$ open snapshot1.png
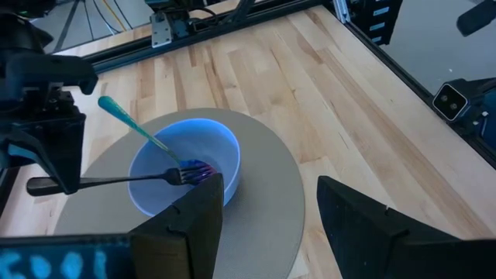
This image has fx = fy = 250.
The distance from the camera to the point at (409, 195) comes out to 12.7 inches.
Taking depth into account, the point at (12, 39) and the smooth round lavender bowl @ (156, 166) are 8.1 inches apart.
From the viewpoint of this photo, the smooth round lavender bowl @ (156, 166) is 14.0 inches away.
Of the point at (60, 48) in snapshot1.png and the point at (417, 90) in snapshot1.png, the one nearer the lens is the point at (417, 90) in snapshot1.png.
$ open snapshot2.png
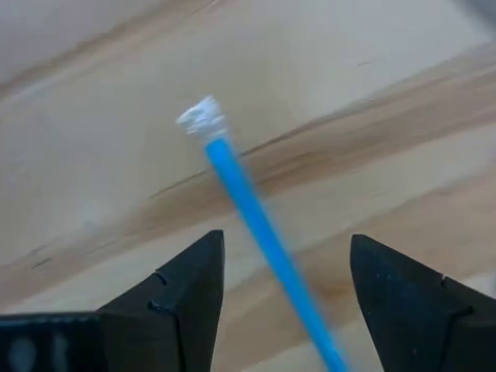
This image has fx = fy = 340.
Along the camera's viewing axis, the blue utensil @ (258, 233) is 5.3 inches out.
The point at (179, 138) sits 4.9 inches from the camera.
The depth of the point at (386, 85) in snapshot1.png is 17.2 inches.
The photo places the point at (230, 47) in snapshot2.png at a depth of 4.5 inches.
